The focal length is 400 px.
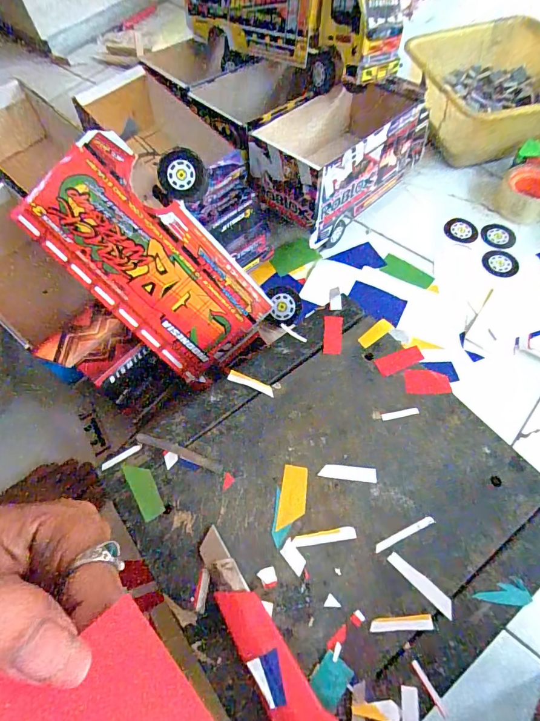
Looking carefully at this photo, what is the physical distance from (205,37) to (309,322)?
22.90 inches

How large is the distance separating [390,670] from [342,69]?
66.7 centimetres

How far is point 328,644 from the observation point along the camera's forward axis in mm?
264

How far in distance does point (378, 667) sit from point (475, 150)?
0.766 metres

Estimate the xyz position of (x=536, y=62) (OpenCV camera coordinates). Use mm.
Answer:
(477, -533, 708)

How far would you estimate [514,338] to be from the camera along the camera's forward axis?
22.72 inches

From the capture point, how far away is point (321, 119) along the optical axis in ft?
2.005

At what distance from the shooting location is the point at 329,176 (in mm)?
515

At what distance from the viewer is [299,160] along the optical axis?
1.691ft

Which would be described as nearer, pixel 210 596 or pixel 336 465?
pixel 210 596

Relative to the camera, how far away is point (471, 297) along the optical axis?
2.002 ft

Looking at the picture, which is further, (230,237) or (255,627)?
(230,237)

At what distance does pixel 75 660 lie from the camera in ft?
0.408

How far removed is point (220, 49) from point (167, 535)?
743mm

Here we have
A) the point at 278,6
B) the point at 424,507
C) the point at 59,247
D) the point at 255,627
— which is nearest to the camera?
the point at 255,627

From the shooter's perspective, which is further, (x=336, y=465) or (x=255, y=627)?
(x=336, y=465)

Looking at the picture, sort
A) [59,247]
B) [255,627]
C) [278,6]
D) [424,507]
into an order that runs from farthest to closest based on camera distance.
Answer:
[278,6], [59,247], [424,507], [255,627]

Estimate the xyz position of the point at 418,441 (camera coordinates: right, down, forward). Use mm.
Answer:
(122, 66, 324)

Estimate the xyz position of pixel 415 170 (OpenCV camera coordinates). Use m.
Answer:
(0.264, -0.344, 0.717)

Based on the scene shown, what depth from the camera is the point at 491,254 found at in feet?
2.114

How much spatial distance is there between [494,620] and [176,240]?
42.3 centimetres

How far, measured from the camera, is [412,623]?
0.876 feet

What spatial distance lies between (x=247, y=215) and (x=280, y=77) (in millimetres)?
273
